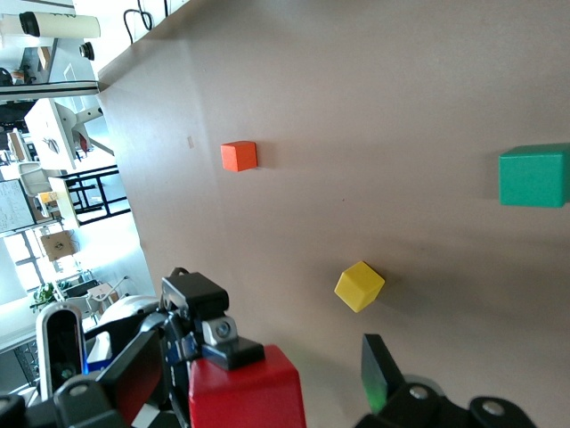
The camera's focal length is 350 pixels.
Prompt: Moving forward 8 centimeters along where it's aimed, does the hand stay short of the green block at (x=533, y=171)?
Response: yep

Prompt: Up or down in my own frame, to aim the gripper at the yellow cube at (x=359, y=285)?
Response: down

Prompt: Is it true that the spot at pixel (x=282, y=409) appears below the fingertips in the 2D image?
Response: yep

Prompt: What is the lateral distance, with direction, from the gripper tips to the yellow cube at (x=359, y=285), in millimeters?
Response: 121 millimeters to the right

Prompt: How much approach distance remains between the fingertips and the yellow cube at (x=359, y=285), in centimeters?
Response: 34.0 centimeters

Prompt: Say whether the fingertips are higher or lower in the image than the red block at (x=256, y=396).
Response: higher

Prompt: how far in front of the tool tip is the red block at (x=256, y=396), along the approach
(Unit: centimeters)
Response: 1.7 centimeters

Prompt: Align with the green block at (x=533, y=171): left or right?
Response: right

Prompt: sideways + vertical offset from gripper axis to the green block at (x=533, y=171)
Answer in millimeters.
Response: 230 millimeters to the right, 82 millimeters up

